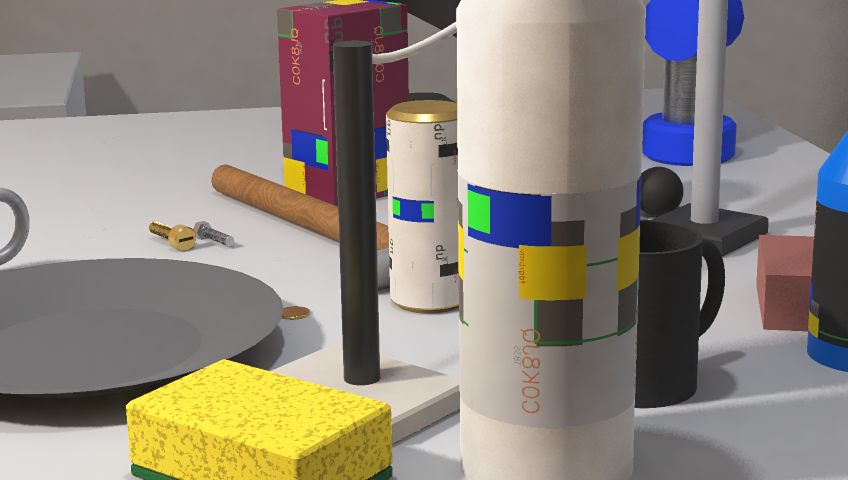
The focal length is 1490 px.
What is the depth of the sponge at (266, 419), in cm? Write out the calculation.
True span ≈ 13.2 cm
Edges: (127, 419), (390, 419)
Span in the image = 390 − 127 = 263 px
Depth = focal length × true span ÷ span in the image = 1490 × 13.2 ÷ 263 = 74.8 cm
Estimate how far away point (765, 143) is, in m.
1.434
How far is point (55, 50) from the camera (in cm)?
375.6
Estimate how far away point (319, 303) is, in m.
1.005
